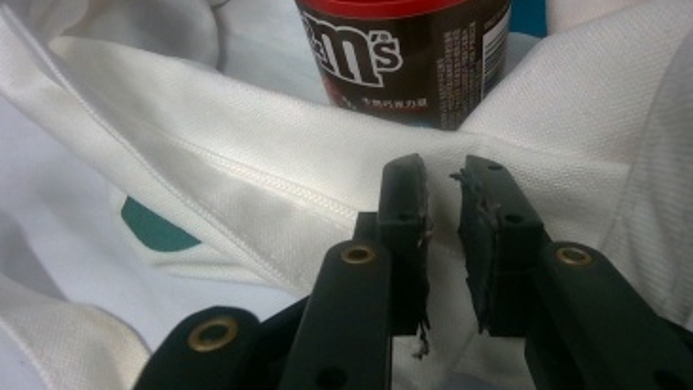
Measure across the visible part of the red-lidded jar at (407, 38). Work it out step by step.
Actual size ~ 5.6 cm
Edges: (307, 38), (506, 38)
Size in pixels = 506 - 307 = 199 px
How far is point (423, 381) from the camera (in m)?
0.089
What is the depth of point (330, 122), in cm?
10.1
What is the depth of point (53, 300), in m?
0.128
